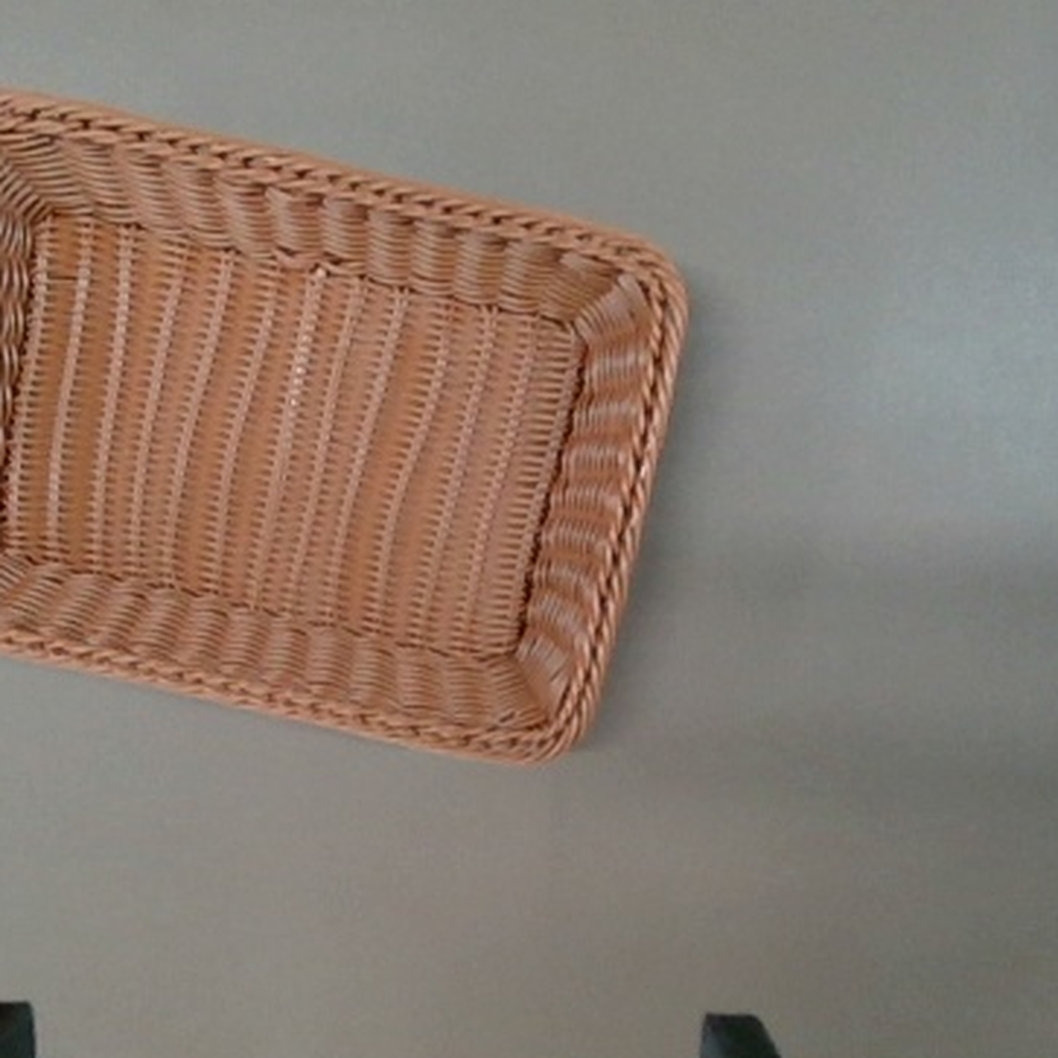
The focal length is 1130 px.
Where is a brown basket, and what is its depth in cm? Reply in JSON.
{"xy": [266, 429], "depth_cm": 56.2}
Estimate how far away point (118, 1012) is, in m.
0.616
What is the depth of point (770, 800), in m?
0.594
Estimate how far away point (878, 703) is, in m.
0.586
